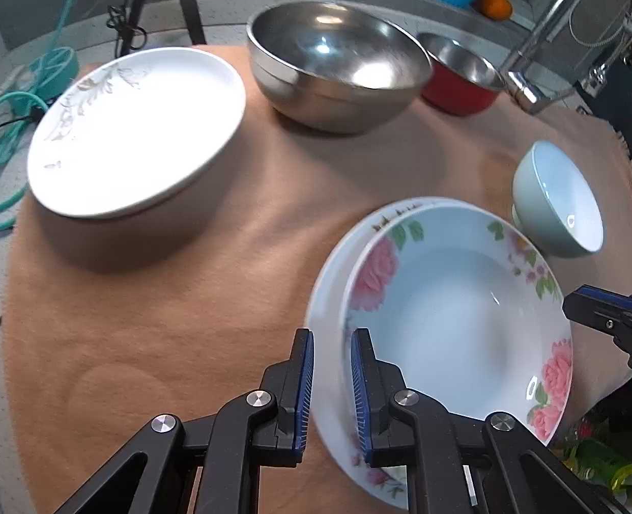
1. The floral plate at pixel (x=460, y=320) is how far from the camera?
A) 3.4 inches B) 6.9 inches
B)
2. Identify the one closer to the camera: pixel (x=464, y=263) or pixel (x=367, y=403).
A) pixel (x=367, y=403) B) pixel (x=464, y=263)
A)
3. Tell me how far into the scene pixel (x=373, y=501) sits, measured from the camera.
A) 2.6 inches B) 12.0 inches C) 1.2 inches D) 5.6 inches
D)
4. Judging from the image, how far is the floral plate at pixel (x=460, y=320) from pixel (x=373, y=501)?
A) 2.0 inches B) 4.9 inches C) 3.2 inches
B)
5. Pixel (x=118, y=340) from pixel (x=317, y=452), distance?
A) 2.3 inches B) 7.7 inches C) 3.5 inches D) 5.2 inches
D)
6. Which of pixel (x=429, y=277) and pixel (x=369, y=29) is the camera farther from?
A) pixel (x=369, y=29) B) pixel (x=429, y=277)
A)
